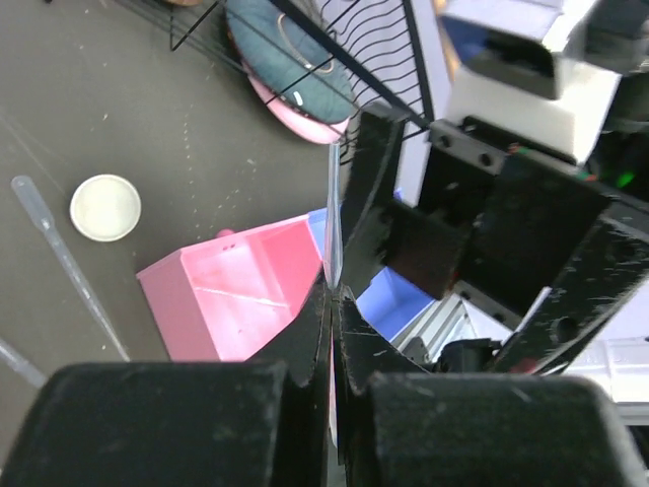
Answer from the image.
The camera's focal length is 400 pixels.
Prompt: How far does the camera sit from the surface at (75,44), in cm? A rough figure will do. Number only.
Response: 34

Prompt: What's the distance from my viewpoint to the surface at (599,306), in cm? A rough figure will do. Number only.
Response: 13

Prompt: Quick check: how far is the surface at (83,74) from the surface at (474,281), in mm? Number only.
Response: 361

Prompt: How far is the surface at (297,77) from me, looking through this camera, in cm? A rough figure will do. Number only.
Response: 47

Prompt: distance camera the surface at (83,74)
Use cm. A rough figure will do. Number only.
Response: 34

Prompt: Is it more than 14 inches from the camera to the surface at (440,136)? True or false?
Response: False.

